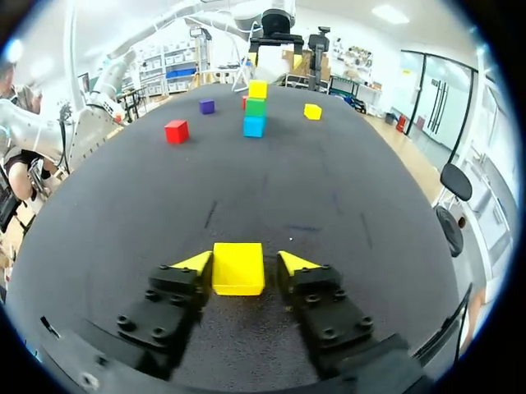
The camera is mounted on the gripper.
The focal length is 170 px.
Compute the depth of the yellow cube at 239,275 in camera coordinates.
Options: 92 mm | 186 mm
92 mm
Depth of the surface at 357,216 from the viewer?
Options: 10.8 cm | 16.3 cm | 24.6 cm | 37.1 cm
16.3 cm
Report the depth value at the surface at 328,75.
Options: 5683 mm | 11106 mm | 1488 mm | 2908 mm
2908 mm
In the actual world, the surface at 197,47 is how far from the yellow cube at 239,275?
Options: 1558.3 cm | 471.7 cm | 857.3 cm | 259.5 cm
471.7 cm
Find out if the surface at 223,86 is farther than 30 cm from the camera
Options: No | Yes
Yes
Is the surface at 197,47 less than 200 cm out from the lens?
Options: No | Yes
No
